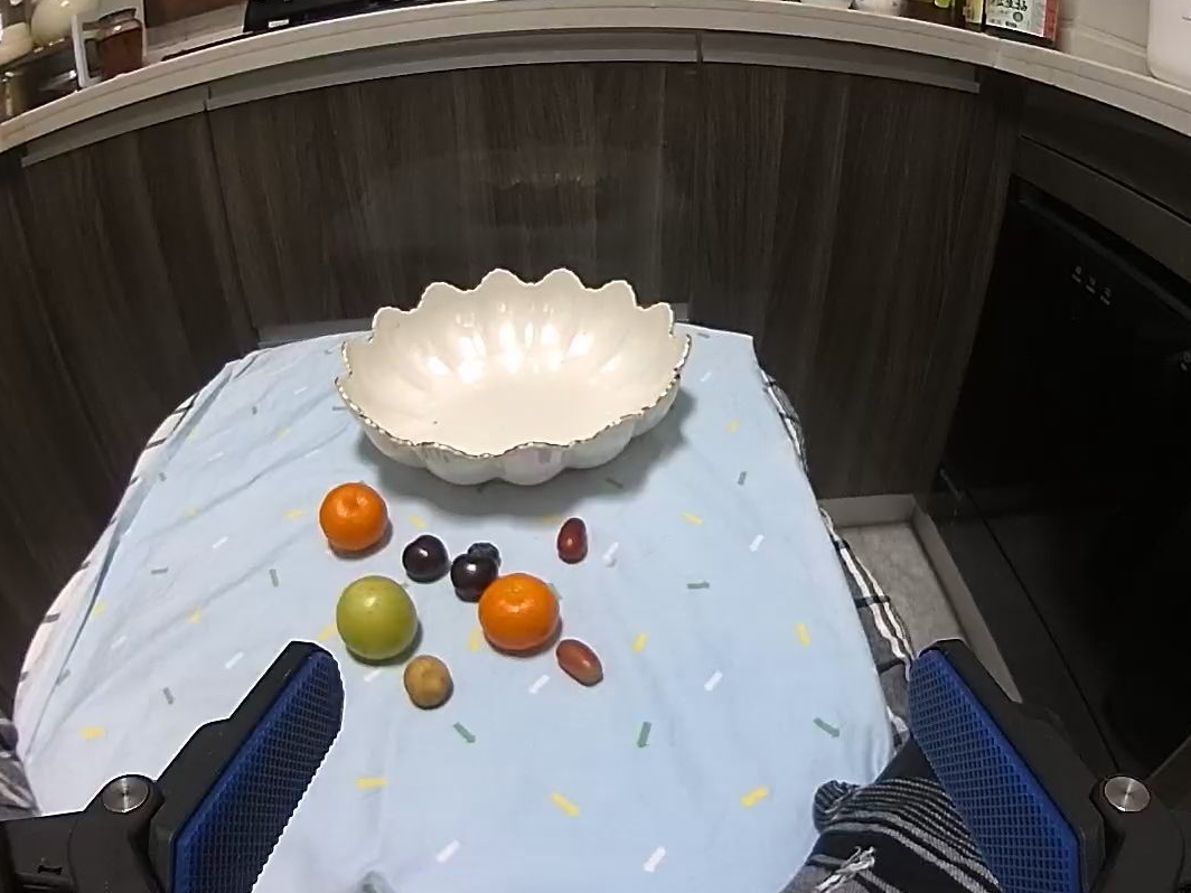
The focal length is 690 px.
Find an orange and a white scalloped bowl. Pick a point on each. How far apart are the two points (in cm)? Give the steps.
Orange: at (517, 611), depth ≈ 37.2 cm
White scalloped bowl: at (512, 378), depth ≈ 62.2 cm
Gap in the image plane ≈ 15.8 cm
Depth gap = 62.2 − 37.2 = 25.0 cm
Distance = √(gap in the image plane² + depth gap²) = √(15.8² + 25.0²) = 29.6 cm
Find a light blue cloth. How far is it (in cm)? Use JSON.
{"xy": [543, 838], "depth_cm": 28.7}
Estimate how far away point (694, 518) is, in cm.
47.2
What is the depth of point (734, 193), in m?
0.773
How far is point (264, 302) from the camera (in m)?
0.810
